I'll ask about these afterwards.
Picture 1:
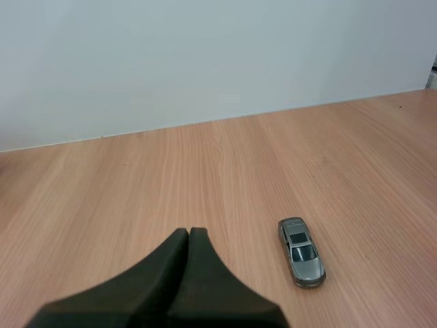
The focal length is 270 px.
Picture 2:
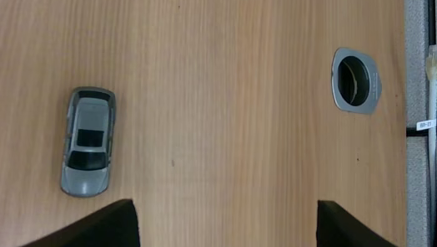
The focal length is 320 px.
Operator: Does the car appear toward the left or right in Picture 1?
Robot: right
